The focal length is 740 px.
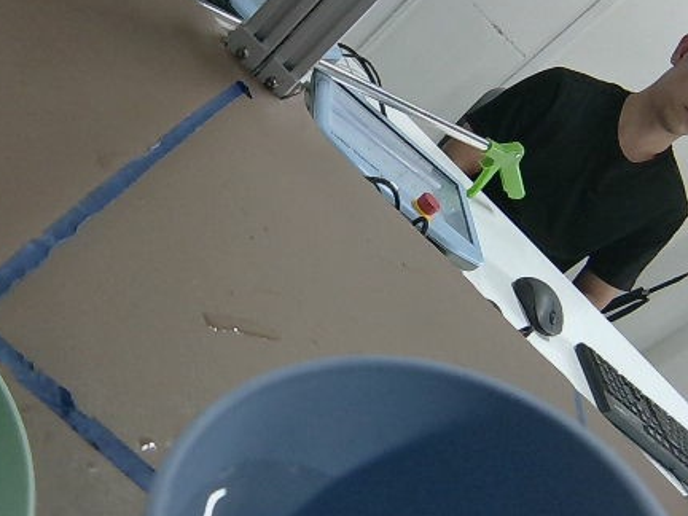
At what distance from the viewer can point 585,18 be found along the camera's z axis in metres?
2.366

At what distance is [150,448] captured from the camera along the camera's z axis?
0.904 ft

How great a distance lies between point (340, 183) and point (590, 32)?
2081 mm

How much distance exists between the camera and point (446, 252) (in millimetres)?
936

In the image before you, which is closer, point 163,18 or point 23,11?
point 23,11

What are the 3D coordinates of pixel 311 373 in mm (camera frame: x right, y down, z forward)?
(-8, 30, 191)

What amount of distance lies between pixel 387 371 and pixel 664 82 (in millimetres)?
1456

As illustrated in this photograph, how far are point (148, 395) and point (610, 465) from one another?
0.178m

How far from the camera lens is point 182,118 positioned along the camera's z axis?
1.497ft

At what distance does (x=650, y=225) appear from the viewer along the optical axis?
5.083ft

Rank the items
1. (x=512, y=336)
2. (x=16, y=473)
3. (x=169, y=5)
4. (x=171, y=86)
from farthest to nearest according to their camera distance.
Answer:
(x=512, y=336)
(x=169, y=5)
(x=171, y=86)
(x=16, y=473)

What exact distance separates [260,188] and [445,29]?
2.118 metres

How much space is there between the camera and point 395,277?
54.7 cm

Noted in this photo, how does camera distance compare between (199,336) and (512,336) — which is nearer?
(199,336)

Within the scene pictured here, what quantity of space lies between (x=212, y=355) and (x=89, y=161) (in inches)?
4.55

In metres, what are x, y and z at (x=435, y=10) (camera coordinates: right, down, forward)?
(0.302, -0.818, 2.409)

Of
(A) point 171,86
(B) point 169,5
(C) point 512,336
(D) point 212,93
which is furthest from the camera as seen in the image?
(C) point 512,336

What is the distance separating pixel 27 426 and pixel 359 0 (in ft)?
1.327

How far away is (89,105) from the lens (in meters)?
0.388

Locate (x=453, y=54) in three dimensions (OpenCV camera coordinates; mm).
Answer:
(366, -683, 2465)

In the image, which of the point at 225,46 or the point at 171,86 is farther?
the point at 225,46

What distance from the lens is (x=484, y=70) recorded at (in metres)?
2.477

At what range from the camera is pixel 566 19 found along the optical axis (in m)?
2.374
